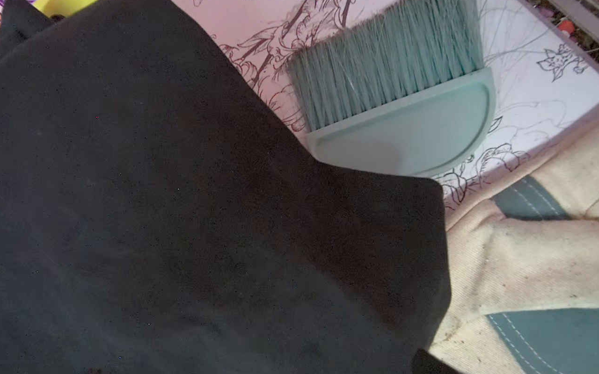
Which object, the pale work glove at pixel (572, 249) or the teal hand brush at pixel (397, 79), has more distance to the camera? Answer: The teal hand brush
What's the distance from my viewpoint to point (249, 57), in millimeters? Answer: 278 mm
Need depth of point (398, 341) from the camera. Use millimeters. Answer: 145 mm
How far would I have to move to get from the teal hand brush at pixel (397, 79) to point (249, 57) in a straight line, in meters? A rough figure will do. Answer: 0.12 m
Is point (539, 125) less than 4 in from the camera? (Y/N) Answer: N
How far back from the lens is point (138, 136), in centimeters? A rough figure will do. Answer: 15 cm
